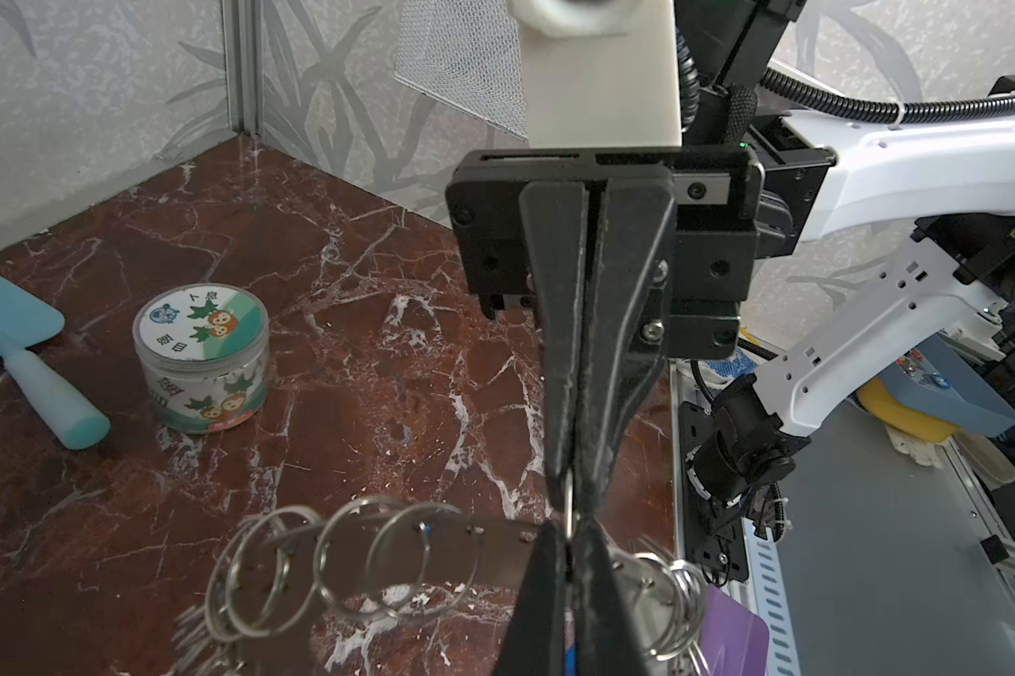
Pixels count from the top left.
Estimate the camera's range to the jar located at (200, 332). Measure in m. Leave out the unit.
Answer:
0.353
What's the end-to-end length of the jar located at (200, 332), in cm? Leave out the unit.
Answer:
11.4
